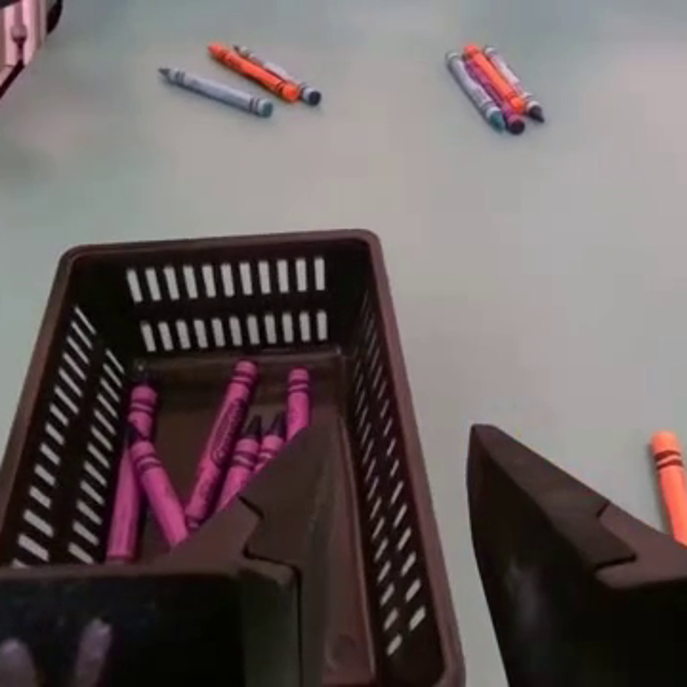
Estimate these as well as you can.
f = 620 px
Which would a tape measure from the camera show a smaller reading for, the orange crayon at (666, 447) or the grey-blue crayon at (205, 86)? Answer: the orange crayon
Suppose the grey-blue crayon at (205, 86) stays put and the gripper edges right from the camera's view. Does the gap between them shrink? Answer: no
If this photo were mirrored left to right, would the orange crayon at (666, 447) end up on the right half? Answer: no
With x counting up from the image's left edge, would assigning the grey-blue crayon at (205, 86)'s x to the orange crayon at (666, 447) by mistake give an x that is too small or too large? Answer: too small
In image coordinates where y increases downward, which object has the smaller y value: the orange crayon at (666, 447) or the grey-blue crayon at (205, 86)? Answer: the grey-blue crayon
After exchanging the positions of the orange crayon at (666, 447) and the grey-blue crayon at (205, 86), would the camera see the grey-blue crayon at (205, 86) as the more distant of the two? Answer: no
